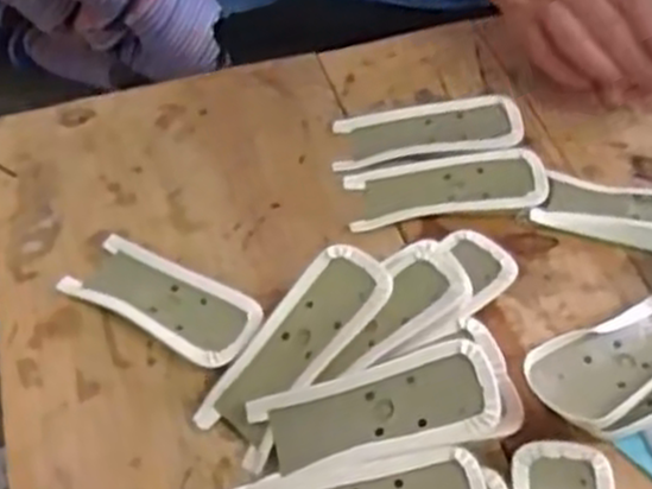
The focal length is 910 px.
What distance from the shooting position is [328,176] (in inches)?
22.42

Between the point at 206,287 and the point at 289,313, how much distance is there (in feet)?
0.196

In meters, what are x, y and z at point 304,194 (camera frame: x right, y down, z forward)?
(-0.013, -0.031, 0.557)

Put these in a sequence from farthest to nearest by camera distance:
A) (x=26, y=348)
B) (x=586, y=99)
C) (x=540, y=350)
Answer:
(x=586, y=99) → (x=26, y=348) → (x=540, y=350)

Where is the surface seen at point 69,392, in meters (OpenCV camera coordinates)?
(-0.132, 0.076, 0.471)

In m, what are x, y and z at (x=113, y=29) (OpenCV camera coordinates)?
(-0.362, -0.367, 1.555)

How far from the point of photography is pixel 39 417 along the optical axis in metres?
0.463

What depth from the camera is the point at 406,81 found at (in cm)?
62.6

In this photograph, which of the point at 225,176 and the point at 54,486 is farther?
the point at 225,176

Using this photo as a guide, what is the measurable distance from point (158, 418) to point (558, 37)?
337 millimetres

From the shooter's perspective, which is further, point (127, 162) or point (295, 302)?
point (127, 162)

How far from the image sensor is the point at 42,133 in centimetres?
59.1

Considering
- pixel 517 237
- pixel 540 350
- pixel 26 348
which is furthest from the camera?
pixel 517 237

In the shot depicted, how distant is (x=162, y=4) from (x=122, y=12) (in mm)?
66

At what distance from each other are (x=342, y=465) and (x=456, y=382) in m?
0.065

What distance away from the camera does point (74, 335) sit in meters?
0.489

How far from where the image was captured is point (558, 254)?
524 mm

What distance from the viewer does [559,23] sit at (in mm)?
561

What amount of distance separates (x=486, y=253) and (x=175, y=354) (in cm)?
17.9

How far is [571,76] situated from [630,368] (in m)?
0.242

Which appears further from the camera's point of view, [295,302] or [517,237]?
[517,237]

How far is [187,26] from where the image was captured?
5.158ft

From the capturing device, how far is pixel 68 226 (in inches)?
21.26
